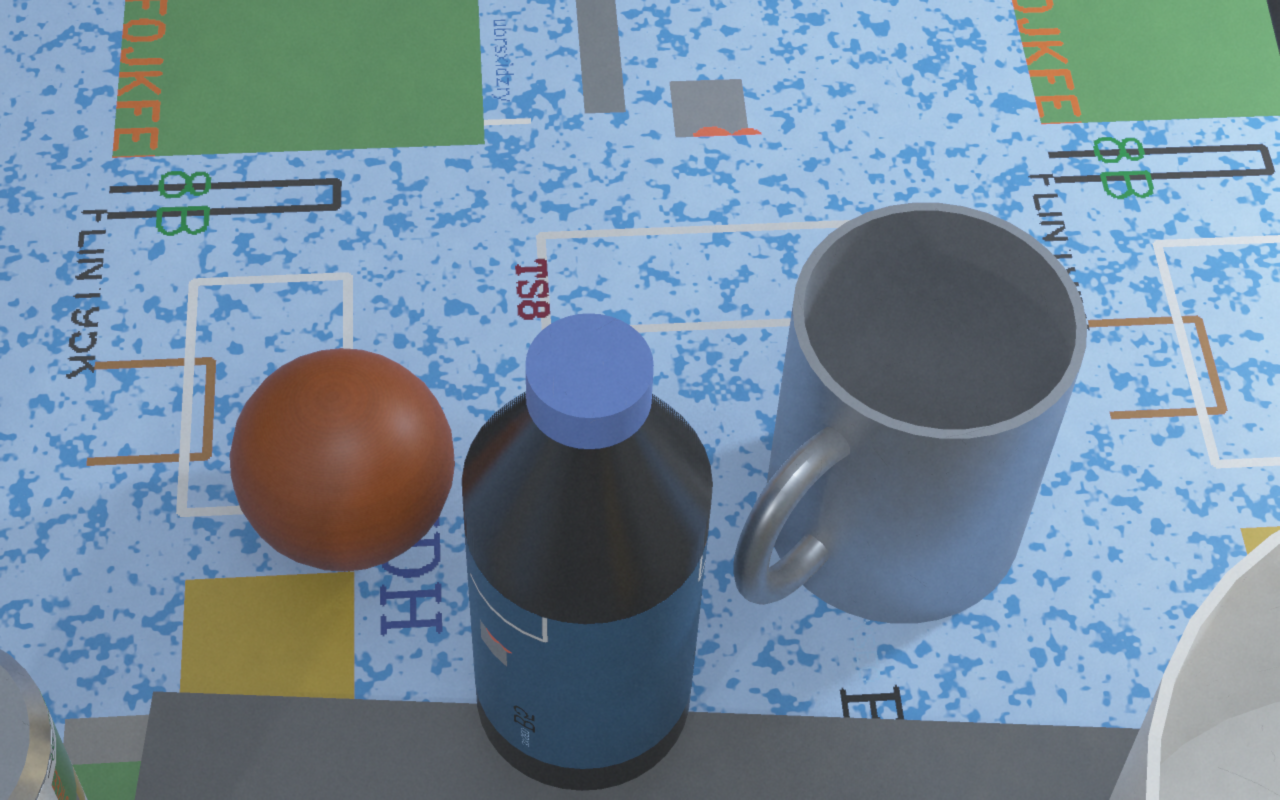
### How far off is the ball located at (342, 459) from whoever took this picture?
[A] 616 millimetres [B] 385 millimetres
[A] 616 millimetres

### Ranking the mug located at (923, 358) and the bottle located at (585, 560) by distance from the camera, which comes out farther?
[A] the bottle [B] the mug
[B] the mug

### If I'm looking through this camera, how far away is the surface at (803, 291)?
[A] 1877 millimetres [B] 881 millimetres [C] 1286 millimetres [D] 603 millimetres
[D] 603 millimetres

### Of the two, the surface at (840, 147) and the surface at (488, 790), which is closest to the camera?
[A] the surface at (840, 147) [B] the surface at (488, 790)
[B] the surface at (488, 790)

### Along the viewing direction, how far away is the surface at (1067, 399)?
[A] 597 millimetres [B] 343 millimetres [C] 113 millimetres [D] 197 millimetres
[A] 597 millimetres

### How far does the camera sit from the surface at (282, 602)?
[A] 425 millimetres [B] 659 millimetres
[B] 659 millimetres

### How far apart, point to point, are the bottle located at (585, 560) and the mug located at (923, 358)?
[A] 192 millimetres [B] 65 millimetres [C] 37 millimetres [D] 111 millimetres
[A] 192 millimetres

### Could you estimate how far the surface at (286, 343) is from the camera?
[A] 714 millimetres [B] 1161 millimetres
[A] 714 millimetres

